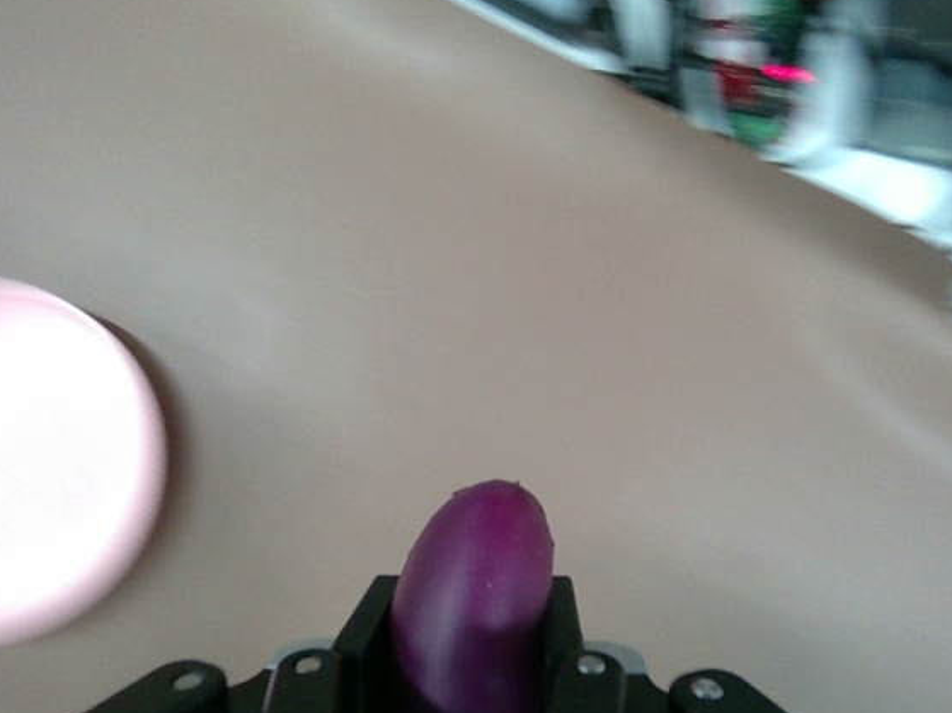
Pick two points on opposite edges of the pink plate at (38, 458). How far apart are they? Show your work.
Real size ≈ 18.9 cm
Edge pixels: (64, 302), (64, 625)
Apparent size = 625 - 302 = 323 px
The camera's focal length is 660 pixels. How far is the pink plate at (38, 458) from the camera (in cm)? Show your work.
Distance from the camera = focal length · real size / apparent size = 660 · 18.9 / 323 = 38.6 cm
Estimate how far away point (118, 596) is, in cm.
39.0
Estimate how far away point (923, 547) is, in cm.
42.1
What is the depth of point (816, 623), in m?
0.412
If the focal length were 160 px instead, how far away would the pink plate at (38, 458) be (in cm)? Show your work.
Distance from the camera = focal length · real size / apparent size = 160 · 18.9 / 323 = 9.4 cm
